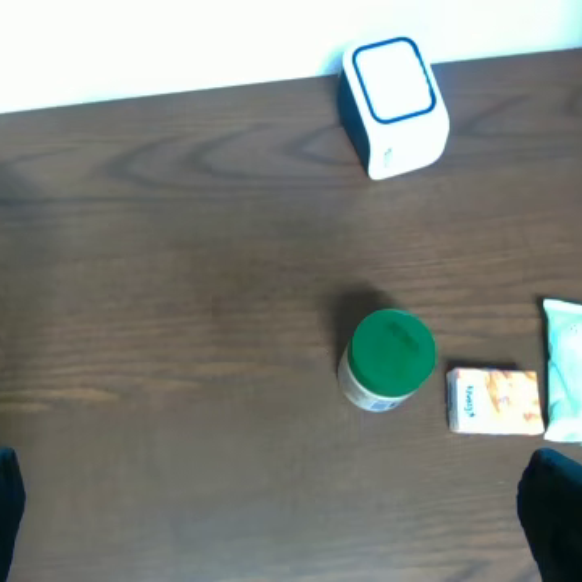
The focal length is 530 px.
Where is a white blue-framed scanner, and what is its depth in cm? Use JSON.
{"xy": [395, 115], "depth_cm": 52.4}
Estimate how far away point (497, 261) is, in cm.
53.3
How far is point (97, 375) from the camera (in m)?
0.483
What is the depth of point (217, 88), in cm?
62.4
